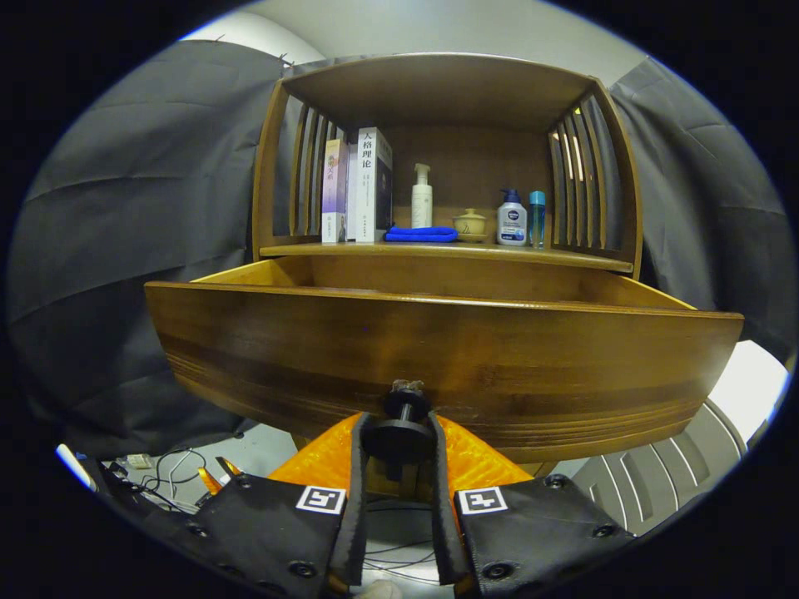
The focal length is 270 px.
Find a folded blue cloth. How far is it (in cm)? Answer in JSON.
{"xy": [422, 235], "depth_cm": 49.0}
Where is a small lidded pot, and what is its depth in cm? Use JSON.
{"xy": [468, 225], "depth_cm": 52.8}
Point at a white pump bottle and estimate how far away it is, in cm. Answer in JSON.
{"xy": [422, 197], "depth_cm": 51.9}
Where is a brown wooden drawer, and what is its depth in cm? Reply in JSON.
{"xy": [441, 358], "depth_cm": 15.4}
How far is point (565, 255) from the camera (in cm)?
30.1
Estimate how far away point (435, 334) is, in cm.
14.8
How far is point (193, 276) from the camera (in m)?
0.681
